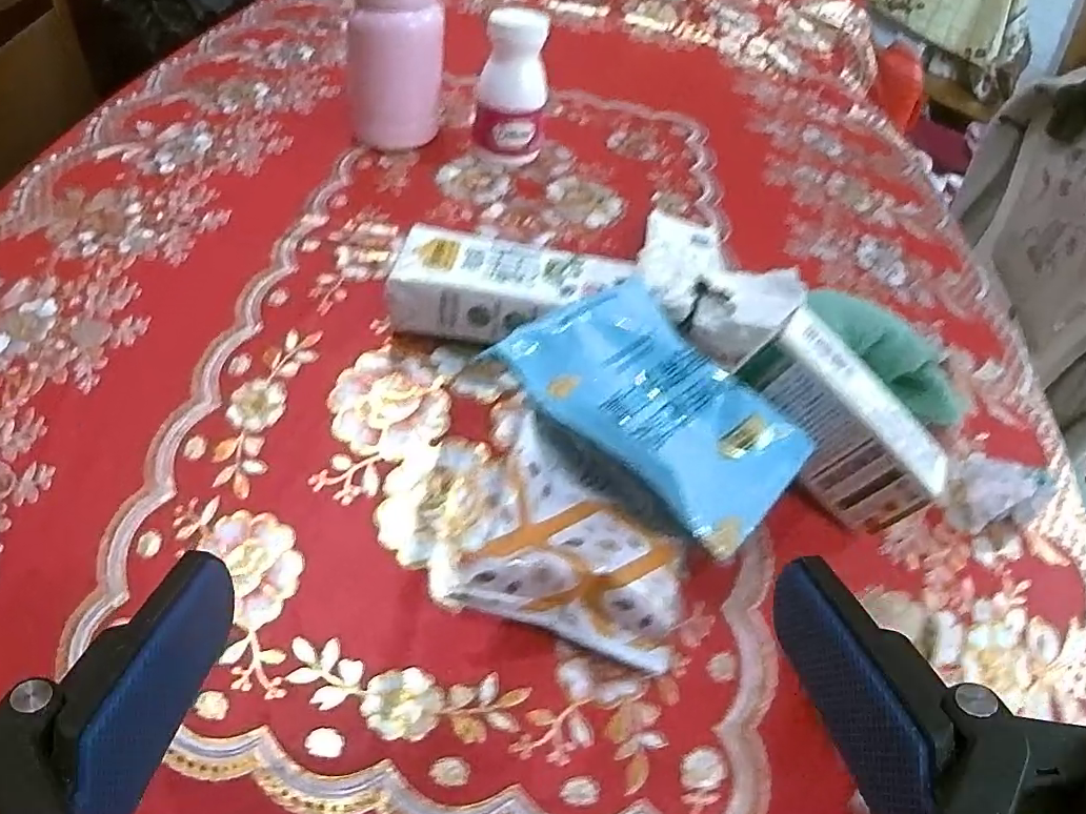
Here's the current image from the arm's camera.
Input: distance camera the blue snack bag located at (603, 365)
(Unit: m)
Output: Approx. 0.24 m.
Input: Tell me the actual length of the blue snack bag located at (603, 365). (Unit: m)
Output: Approx. 0.11 m.
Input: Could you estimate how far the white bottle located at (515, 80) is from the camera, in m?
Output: Approx. 0.40 m.
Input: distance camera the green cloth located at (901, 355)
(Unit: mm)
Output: Approx. 278 mm.
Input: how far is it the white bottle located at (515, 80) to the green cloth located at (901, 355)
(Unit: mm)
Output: Approx. 294 mm.
